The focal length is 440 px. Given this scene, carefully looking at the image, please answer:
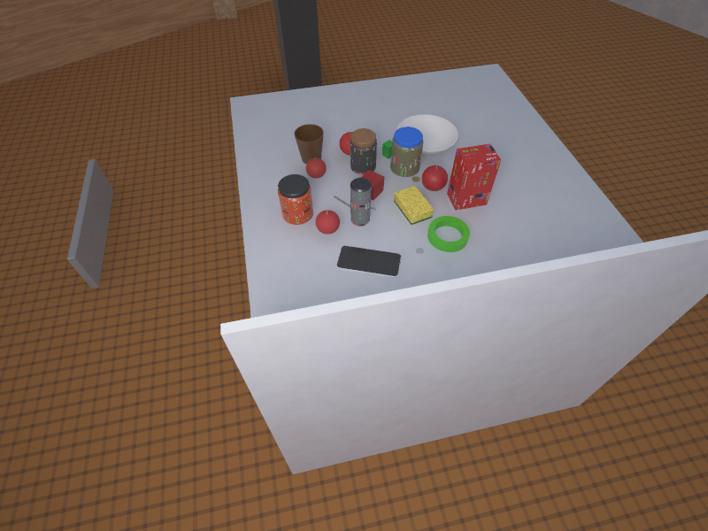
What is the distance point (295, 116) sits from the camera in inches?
59.55

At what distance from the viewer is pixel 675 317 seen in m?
1.098

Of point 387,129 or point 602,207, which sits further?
point 387,129

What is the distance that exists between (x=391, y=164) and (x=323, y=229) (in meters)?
0.329

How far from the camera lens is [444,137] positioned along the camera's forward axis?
4.659 feet

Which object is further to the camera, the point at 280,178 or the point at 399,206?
the point at 280,178

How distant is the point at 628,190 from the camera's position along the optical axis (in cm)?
229.0

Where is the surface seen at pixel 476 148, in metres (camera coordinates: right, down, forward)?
(0.320, -0.306, 1.149)

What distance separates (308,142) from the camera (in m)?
1.278

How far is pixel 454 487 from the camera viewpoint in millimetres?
1448

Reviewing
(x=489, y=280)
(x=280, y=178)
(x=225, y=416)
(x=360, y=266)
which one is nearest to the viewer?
(x=489, y=280)

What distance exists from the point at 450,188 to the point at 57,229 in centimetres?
194.0

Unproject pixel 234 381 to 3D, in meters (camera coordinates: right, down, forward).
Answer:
(-0.452, 0.442, 1.672)

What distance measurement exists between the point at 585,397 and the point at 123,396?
5.482 feet

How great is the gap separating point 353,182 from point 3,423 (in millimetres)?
1554

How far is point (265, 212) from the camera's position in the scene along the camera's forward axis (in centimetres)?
123.6

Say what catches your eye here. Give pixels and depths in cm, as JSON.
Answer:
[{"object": "sponge", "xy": [413, 204], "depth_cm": 120.4}, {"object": "box", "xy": [473, 176], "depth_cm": 114.5}, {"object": "cup", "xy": [309, 148], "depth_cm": 129.7}, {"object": "can", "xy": [360, 201], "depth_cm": 112.3}]

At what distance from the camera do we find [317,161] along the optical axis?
1283 mm
